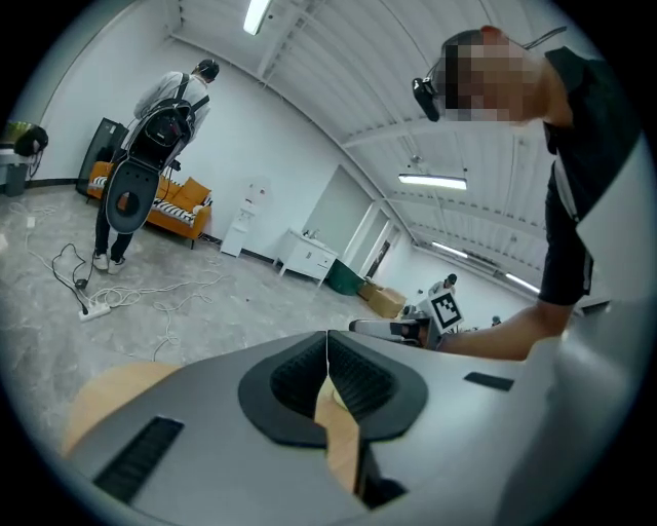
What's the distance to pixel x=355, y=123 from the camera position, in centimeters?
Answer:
around 214.5 cm
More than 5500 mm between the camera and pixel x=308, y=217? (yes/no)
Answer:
no
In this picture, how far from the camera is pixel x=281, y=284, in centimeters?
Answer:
around 233.1 cm
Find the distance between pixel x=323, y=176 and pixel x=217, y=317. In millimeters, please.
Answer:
around 2980 mm
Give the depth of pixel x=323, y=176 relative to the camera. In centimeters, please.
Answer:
around 294.8 cm
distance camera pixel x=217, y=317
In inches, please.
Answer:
around 39.7 in
